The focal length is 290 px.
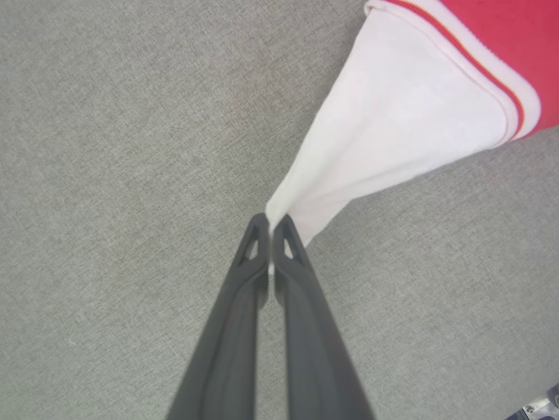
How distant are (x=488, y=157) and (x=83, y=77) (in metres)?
0.26

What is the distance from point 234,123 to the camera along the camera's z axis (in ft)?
0.56

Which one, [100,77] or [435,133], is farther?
[100,77]

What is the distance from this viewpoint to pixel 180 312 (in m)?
0.18

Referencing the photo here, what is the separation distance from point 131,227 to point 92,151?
0.05 metres

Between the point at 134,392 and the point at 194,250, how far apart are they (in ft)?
0.34

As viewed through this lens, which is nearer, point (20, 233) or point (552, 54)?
point (552, 54)

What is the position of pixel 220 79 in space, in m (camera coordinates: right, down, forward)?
(-0.035, -0.079, 0.171)

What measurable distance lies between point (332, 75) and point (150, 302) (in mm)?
178

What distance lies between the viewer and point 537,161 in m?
0.16

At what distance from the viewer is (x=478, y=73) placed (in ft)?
0.48

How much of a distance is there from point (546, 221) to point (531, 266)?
0.03 meters

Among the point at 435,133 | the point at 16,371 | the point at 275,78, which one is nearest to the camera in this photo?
the point at 435,133

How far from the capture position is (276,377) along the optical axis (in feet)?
0.61

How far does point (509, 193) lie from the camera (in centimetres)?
16.6

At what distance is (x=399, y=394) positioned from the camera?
184mm

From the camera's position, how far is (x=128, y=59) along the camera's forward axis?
176mm

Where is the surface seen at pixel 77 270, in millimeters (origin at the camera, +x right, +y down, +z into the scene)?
(-130, 39, 183)

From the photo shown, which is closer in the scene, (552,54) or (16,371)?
(552,54)

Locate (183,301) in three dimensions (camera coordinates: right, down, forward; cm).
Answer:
(-6.0, 5.7, 17.9)

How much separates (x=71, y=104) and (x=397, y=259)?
22.8 centimetres

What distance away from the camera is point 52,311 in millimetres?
187

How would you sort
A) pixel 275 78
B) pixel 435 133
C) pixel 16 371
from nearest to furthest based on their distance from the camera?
pixel 435 133 < pixel 275 78 < pixel 16 371
